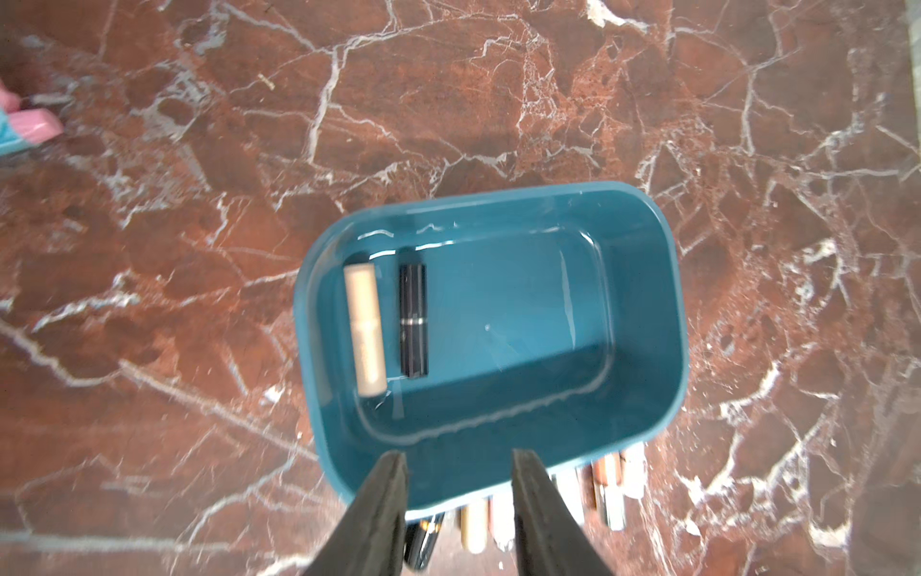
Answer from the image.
Estimate how far the teal storage box near [558, 332] sits to the left or right of the gripper tips. Use centimeters. Round it.
Answer:
right 8 cm
Estimate how far the beige tube near [360, 272] sits to the left or right of the gripper tips. Use centimeters. Round it.
Answer:
left 7 cm
Range to the beige tube near [360, 272] in centimeters? Round it.
Answer:
around 22 cm
Give the along-axis distance from the fingertip plane to the teal storage box near [558, 332]. Use centimeters. Round it.
Answer:
around 17 cm
